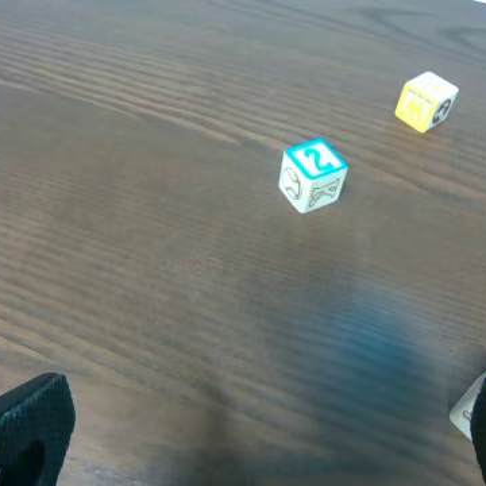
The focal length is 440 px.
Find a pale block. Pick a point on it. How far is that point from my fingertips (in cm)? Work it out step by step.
Where the fingertips would meet: pixel (264, 398), depth ≈ 9.5 cm
Pale block: pixel (312, 164), depth ≈ 26.0 cm
Forward = object depth - fingertip depth = 26.0 - 9.5 = 16.5 cm
Right of the fingertips ≈ 2.6 cm
Down from the fingertips ≈ -8.1 cm
Straight-line distance = sqrt(forward^2 + right^2 + down^2) = sqrt(16.5^2 + 2.6^2 + (-8.1)^2) = 18.6 cm
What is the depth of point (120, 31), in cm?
38.7
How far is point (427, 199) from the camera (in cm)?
29.8
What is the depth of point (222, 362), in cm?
21.5
